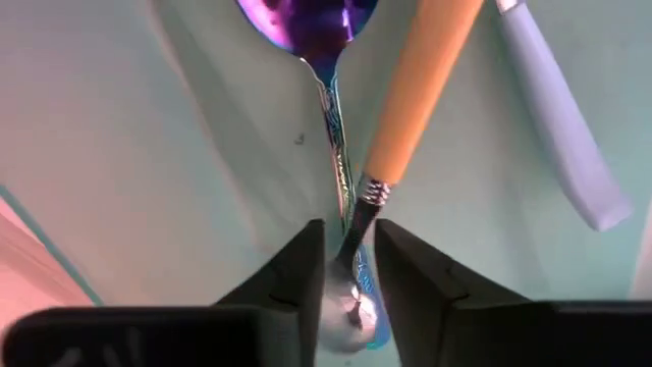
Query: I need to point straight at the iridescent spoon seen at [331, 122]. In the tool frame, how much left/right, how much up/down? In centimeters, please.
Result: 0.8 centimeters to the left / 3.4 centimeters up
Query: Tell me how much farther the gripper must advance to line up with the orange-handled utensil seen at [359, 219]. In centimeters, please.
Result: 1.3 centimeters
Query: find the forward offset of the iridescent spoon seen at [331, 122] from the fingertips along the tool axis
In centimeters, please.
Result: 2.0 centimeters
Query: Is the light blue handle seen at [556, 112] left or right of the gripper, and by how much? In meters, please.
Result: 0.070 meters to the right
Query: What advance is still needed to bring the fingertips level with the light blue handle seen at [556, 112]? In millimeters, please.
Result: 19 millimeters
